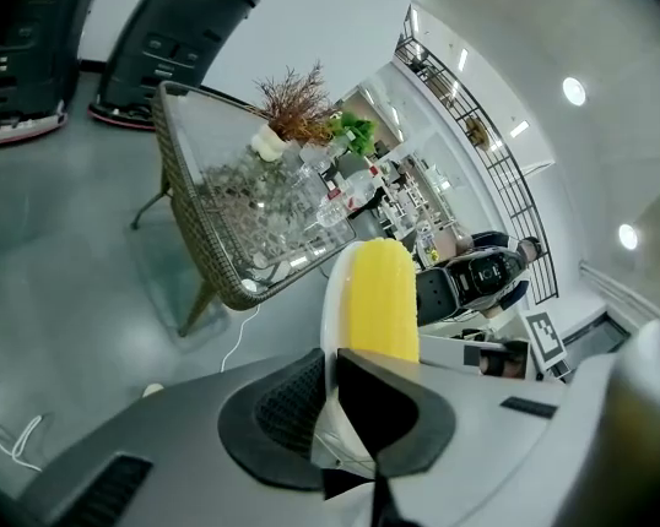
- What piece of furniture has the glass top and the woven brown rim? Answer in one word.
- Table
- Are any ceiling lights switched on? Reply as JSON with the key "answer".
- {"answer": "yes"}
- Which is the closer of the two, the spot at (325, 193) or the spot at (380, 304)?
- the spot at (380, 304)
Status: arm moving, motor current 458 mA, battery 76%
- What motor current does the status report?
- 458 mA
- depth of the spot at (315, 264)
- 47.2 centimetres
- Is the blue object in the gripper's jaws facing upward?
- It's yellow and white, not blue.
